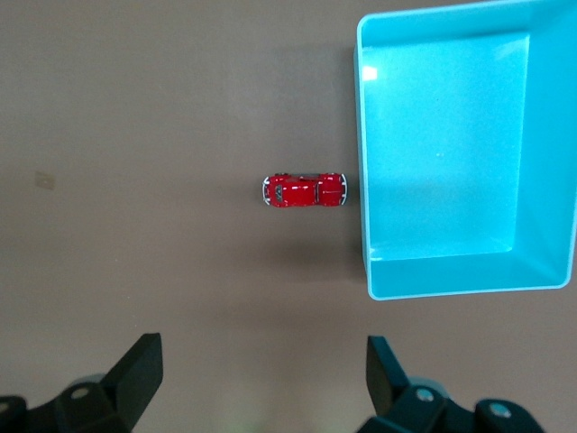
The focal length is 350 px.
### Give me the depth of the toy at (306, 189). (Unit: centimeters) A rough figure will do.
46 cm.

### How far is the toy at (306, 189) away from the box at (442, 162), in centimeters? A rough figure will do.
20 cm.

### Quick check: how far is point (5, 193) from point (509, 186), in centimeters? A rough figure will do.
74 cm.

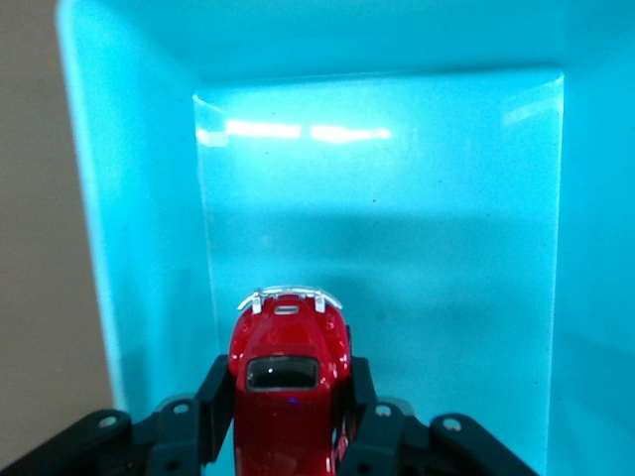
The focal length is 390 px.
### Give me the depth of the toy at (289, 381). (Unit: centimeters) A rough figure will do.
12 cm.

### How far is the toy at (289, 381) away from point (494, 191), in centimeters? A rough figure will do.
18 cm.

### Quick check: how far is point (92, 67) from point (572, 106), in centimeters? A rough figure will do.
24 cm.

